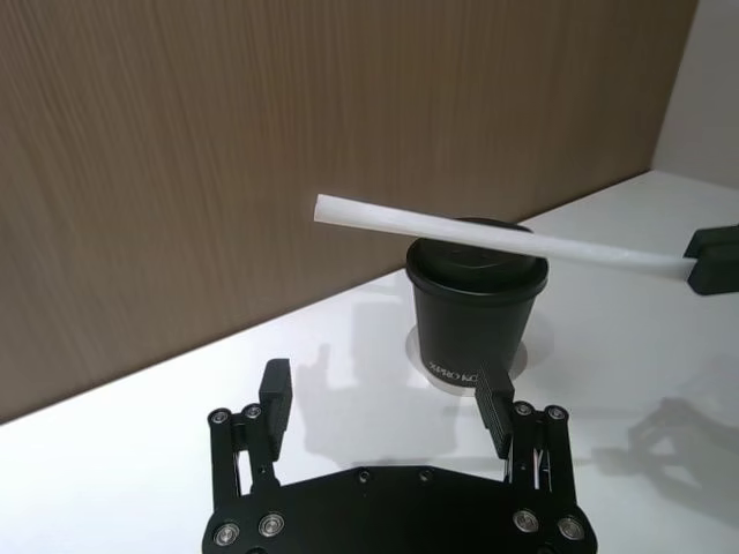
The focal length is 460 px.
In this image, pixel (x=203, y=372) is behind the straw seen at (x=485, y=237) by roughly 18.4 centimeters.
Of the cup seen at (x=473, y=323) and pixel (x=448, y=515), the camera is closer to pixel (x=448, y=515).
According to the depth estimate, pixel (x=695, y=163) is 64.7 centimeters from the camera.
